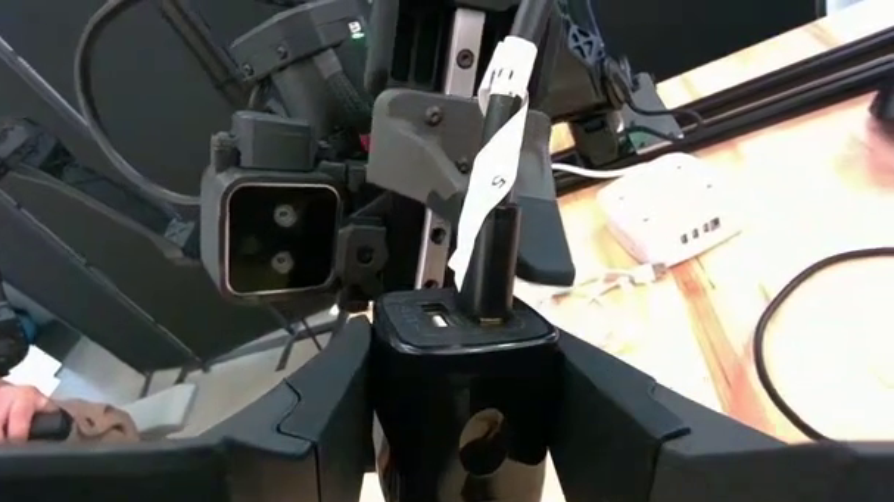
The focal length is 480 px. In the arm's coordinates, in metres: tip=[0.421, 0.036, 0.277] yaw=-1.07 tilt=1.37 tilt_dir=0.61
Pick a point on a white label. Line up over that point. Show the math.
White label: at (505, 80)
Going straight down, the gripper lands at: (465, 344)
Gap right in the picture ~ 0.030 m
Gap up in the picture ~ 0.022 m
Picture right, in the arm's axes = (cos(yaw), sin(yaw)) = (cos(-1.07), sin(-1.07)) = (0.480, -0.877)
Picture up, in the arm's axes = (-sin(yaw), cos(yaw)) = (0.877, 0.480)
Move = gap right * picture right + gap up * picture up = 0.030 * (0.480, -0.877) + 0.022 * (0.877, 0.480) = (0.034, -0.016) m
Goal = tip + move = (0.421, 0.036) + (0.034, -0.016) = (0.455, 0.020) m
Length of the move = sqrt(0.034**2 + (-0.016)**2) = 0.038 m
Already lined up (within 0.02 m)? 0.038 >= 0.02, so no
